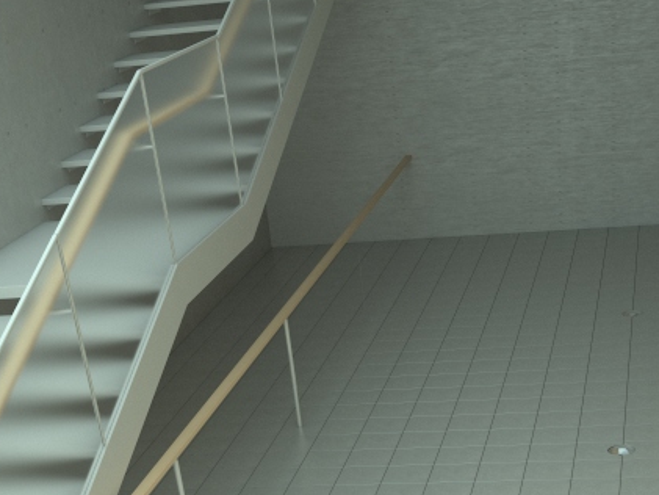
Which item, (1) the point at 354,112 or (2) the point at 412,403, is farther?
(1) the point at 354,112

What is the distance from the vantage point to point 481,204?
15712mm

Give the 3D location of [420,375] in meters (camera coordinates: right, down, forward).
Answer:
(0.73, 0.97, 11.31)

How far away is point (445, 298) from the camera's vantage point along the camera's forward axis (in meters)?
13.5

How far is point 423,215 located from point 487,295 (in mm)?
2625

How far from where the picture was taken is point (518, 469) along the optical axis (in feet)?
29.9

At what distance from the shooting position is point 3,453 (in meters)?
5.99

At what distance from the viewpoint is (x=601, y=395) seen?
34.0ft

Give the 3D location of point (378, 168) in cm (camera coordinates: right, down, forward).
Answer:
(53, -79, 1587)

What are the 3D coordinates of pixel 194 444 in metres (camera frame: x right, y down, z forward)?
(-1.03, 1.40, 10.32)

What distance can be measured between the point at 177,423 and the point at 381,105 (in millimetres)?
5863

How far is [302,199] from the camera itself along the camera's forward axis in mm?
16131

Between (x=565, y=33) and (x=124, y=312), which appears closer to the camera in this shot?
(x=124, y=312)

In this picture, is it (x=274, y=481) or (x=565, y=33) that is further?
(x=565, y=33)

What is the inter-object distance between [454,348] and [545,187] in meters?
4.09

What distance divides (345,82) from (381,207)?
128 centimetres

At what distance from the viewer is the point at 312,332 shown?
12.8 meters

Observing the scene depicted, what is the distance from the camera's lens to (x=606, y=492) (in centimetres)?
857

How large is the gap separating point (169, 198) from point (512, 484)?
2.75 m

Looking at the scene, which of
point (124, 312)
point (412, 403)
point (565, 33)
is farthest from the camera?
point (565, 33)

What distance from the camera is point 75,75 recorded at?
1136 cm

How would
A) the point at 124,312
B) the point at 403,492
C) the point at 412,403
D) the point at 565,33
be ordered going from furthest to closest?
1. the point at 565,33
2. the point at 412,403
3. the point at 403,492
4. the point at 124,312

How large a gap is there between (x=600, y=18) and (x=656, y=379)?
545 cm
